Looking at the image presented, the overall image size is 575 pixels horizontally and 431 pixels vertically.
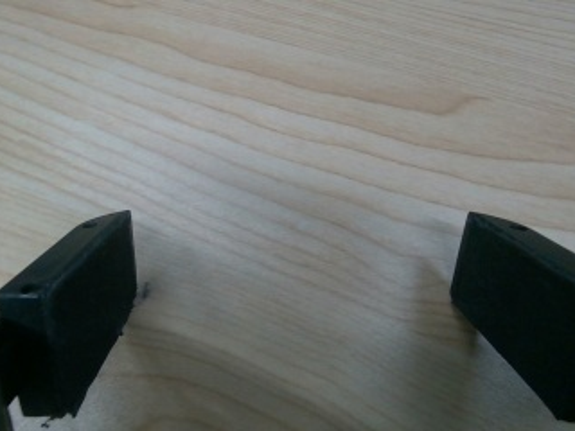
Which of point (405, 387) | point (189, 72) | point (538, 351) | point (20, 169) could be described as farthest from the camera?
point (189, 72)

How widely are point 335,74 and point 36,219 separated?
108 millimetres

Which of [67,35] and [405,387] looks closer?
[405,387]

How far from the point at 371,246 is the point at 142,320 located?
0.06 metres

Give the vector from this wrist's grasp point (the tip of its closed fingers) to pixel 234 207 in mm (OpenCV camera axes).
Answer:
(-15, -9, 0)

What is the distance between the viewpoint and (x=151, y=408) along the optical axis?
88 millimetres

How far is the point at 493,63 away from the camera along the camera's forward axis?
0.15m

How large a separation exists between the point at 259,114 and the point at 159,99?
3.5 cm

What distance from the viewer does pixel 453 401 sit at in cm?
9.3

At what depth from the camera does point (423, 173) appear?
0.401 ft

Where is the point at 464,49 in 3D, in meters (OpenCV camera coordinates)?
(0.065, -0.061, 0.149)

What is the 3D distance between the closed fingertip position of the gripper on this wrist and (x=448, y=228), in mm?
46

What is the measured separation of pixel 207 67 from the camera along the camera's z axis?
0.454 feet

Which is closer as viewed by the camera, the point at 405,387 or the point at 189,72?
the point at 405,387

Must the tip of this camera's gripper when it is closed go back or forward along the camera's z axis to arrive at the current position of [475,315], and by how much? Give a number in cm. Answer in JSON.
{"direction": "back", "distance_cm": 2.1}

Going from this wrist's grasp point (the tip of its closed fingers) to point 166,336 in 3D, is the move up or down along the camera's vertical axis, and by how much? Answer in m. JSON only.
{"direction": "down", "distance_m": 0.024}

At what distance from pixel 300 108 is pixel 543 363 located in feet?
0.31

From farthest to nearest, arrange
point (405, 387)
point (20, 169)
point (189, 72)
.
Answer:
1. point (189, 72)
2. point (20, 169)
3. point (405, 387)

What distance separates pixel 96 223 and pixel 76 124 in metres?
0.06

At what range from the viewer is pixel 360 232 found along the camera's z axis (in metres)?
0.11

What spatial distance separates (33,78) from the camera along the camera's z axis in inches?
5.19

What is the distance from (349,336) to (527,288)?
0.04 metres

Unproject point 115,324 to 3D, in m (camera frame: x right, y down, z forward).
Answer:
(-0.036, 0.023, 0.079)

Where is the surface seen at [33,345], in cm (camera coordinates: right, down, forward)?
(-3.9, 2.0, 5.7)

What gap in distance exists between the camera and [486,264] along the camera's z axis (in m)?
0.08

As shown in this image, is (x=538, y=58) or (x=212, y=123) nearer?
(x=212, y=123)

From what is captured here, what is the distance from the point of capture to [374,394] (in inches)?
3.66
